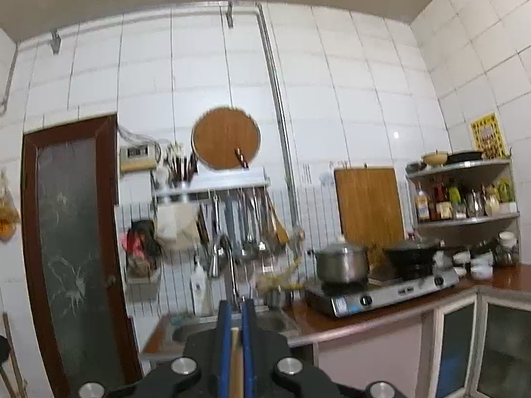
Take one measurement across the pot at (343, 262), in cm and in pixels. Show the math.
Real size: about 17.7 cm
Edge pixels: (336, 242), (343, 283)
Size in the image = sqrt((343 - 336)^2 + (283 - 242)^2) = 42 px
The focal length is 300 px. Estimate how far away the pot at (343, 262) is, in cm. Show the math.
Depth = focal length * real size / size in the image = 300 * 17.7 / 42 = 126.4 cm
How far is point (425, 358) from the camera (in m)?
1.073
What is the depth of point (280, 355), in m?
0.087
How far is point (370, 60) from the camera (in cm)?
170.4
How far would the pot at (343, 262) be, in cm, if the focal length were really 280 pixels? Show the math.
Depth = focal length * real size / size in the image = 280 * 17.7 / 42 = 118.0 cm
